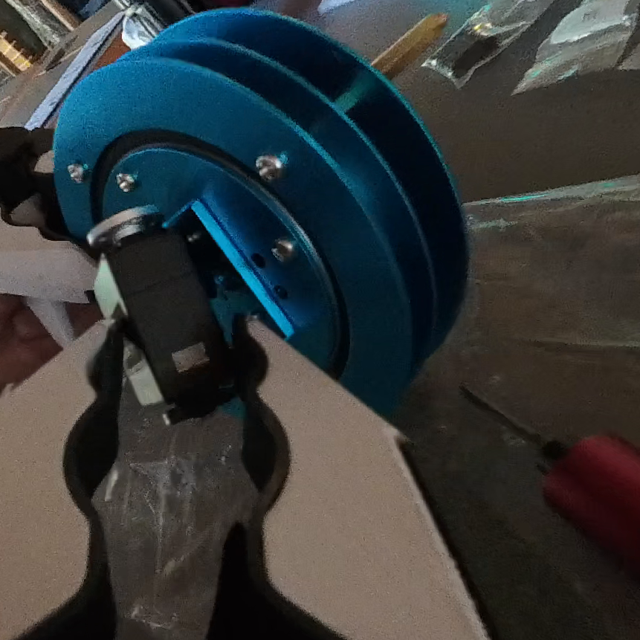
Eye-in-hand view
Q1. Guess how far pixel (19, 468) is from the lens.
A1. 7.9 cm.

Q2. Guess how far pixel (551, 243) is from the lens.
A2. 19.4 cm.

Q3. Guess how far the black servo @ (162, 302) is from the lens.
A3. 13.3 cm.

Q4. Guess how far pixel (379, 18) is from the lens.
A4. 36.8 cm.

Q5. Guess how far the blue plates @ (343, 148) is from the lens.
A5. 12.7 cm.

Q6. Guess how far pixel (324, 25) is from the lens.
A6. 42.2 cm.

